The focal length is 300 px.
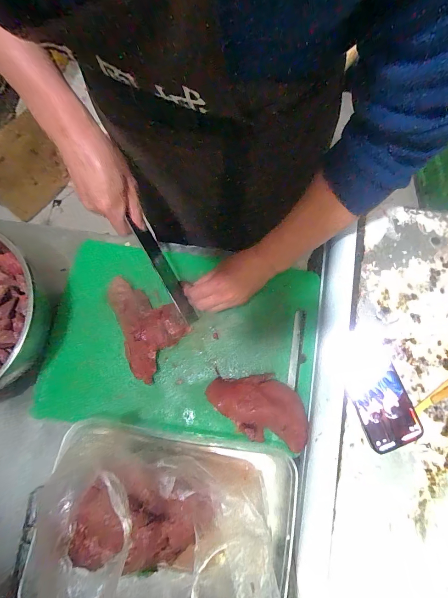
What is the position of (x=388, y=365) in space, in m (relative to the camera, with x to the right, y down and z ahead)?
(0.249, 0.102, 0.416)

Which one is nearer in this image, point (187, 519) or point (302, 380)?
point (187, 519)

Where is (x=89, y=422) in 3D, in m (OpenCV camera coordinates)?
(-0.211, 0.201, 0.492)

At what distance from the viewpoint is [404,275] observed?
18.01 inches

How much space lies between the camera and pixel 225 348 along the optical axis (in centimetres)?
52.4

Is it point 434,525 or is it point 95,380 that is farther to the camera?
point 95,380

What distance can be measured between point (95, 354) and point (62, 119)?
0.354 meters

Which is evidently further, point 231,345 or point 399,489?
point 231,345

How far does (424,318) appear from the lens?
43.7 centimetres

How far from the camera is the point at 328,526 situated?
37.6cm

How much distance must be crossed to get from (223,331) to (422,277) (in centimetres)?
34.7

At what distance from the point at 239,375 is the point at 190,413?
0.102m

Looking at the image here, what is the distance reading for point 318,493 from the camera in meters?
0.400

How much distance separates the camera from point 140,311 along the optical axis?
1.735 ft

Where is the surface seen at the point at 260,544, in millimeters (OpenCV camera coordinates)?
(50, 329, 378)

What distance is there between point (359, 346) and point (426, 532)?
0.261 meters

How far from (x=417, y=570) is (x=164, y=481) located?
1.182 ft

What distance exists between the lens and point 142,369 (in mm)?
507

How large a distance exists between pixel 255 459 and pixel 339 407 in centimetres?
17.6

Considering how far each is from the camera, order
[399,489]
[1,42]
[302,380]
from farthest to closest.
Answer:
1. [302,380]
2. [399,489]
3. [1,42]

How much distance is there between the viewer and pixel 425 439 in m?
0.390

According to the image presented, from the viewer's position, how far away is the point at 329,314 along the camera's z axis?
46.7 cm

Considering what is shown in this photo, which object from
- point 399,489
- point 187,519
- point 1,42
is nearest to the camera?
point 1,42
